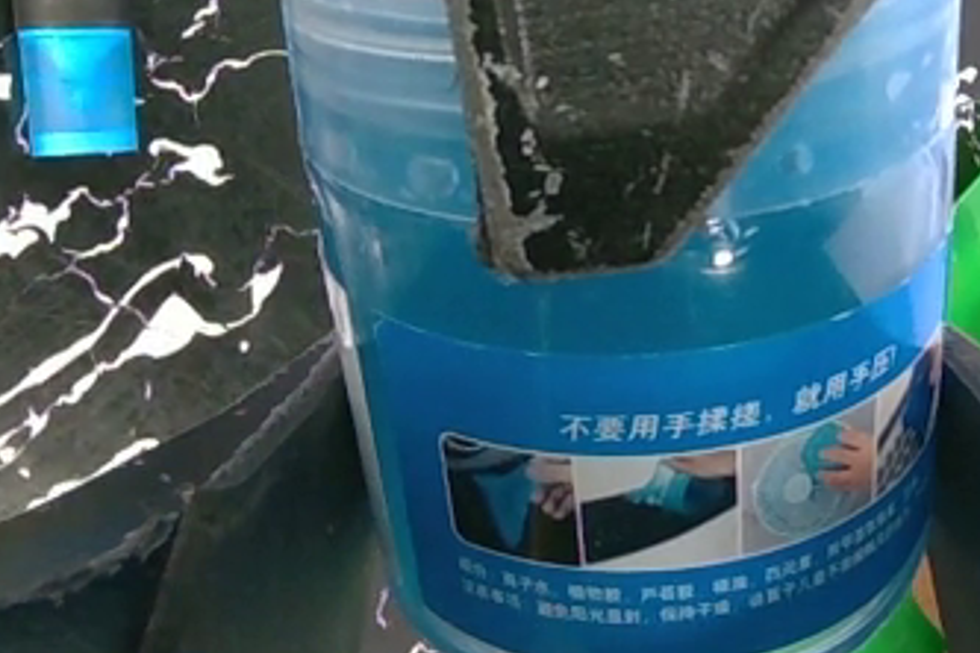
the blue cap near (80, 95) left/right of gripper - Left.
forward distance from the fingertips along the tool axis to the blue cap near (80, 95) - 128 mm.
